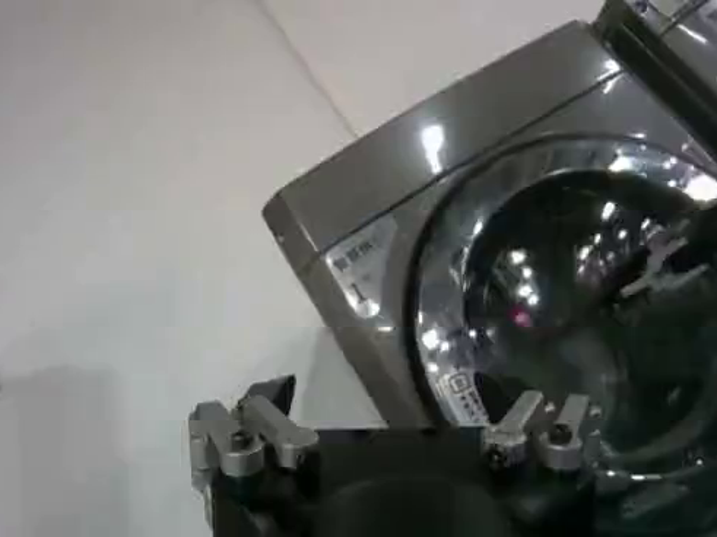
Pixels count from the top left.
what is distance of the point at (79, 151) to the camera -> approx. 1647 millimetres
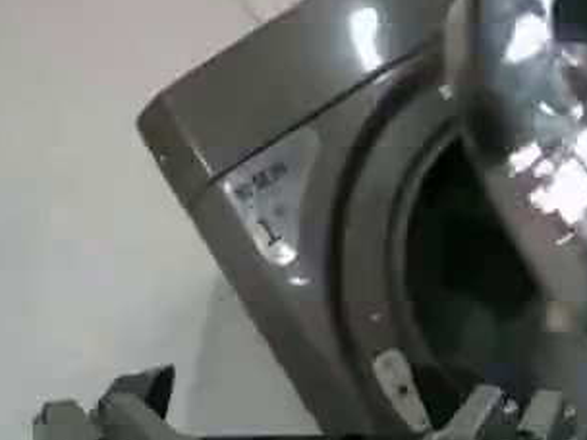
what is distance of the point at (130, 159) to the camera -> approx. 1487 millimetres
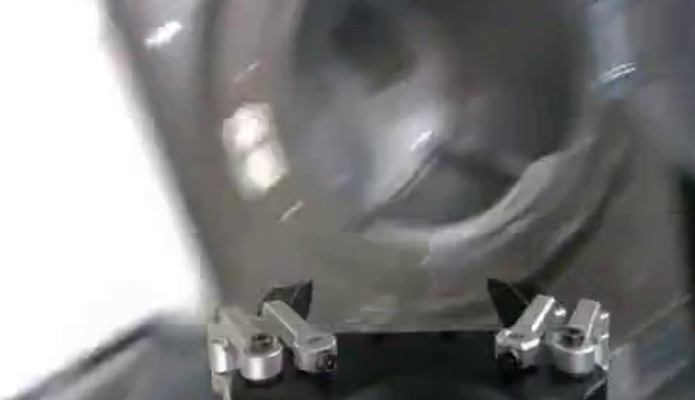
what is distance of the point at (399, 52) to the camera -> approx. 564 millimetres
